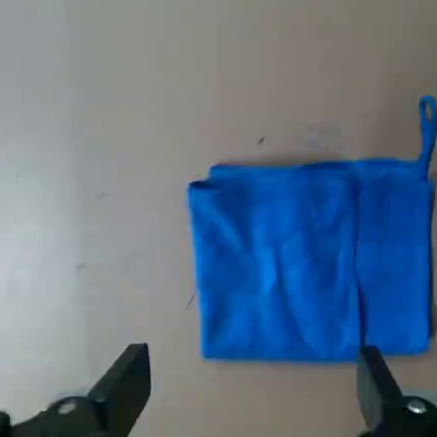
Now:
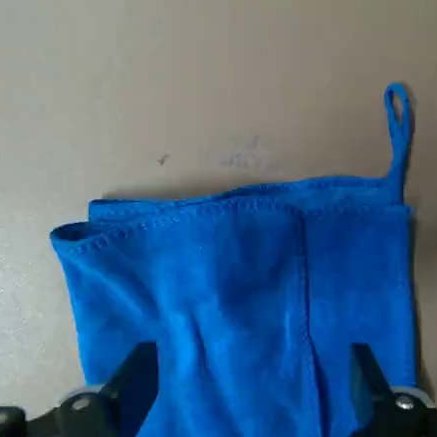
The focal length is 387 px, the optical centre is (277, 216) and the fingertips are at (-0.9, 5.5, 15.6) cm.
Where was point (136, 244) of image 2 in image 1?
[242, 198]
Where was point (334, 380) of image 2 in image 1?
[371, 304]
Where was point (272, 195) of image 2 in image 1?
[336, 170]
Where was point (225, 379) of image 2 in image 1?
[294, 297]
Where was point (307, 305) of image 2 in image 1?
[354, 248]
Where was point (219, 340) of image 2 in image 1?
[292, 269]
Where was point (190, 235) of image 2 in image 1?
[280, 194]
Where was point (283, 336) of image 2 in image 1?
[337, 269]
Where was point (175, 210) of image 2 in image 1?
[271, 176]
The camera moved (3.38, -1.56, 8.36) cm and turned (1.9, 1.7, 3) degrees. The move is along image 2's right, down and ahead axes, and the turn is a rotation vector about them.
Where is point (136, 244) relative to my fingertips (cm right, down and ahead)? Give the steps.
Match in image 1: (242, 198)
Lens distortion: small
With the camera's turn undone = (242, 198) rotated by (-1.9, -1.7, -3) degrees = (230, 213)
Parallax in x = 230 - 136 = 94 px
Pixels from centre = 230 - 277 = -47 px
Depth = (focal length * move right - pixels from centre * move ahead) / parallax = (387 * 3.38 - (-47) * 8.36) / 94 = (1308.06 - (-392.92)) / 94 = 1700.98 / 94 = 18.1 cm
Right of the camera = (x - centre x) * depth / focal length = (136 - 277) * 18.1 / 387 = -6.6 cm
Down from the camera = (y - centre y) * depth / focal length = (244 - 216) * 18.1 / 387 = 1.3 cm
Offset = (right, down, depth) - fingertips = (-6.6, 1.3, 18.1) - (-0.9, 5.5, 15.6) = (-5.7, -4.2, 2.5) cm
Would the fingertips close on that exact spot? no
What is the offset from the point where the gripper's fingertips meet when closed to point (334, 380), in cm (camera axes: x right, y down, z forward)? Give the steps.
Match in image 1: (371, 304)
Lens distortion: small
With the camera's turn undone = (371, 304) rotated by (-1.9, -1.7, -3) degrees = (364, 312)
Parallax in y = 312 - 380 = -68 px
Pixels from centre = 312 - 216 = 96 px
Depth = (focal length * move down - pixels from centre * move ahead) / parallax = (387 * (-1.56) - 96 * 8.36) / (-68) = (-603.72 - 802.56) / (-68) = -1406.28 / (-68) = 20.7 cm
Right of the camera = (x - centre x) * depth / focal length = (334 - 277) * 20.7 / 387 = 3.0 cm
Down from the camera = (y - centre y) * depth / focal length = (380 - 216) * 20.7 / 387 = 8.8 cm
Offset = (right, down, depth) - fingertips = (3.0, 8.8, 20.7) - (-0.9, 5.5, 15.6) = (3.9, 3.3, 5.1) cm
Would the fingertips close on that exact spot? no
